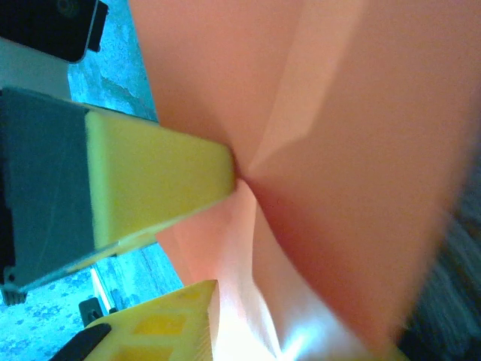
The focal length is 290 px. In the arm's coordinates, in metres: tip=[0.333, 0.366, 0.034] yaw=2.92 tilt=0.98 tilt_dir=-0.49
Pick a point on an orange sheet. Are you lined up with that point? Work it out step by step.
Orange sheet: pixel (341, 103)
Spot straight below the gripper: (264, 283)
Error right in the image ≈ 0.023 m
Error up in the image ≈ 0.057 m
Image right, in the arm's axes = (cos(yaw), sin(yaw)) = (cos(2.92), sin(2.92)) = (-0.976, 0.220)
Image up, in the arm's axes = (-sin(yaw), cos(yaw)) = (-0.220, -0.976)
Move = error right × image right + error up × image up = 0.023 × (-0.976, 0.220) + 0.057 × (-0.220, -0.976) = (-0.035, -0.051) m
Goal = tip + move = (0.333, 0.366) + (-0.035, -0.051) = (0.298, 0.315) m
Length of the move = √((-0.035)² + (-0.051)²) = 0.062 m
Lined up (within 0.02 m)? 0.062 ≥ 0.02, so no
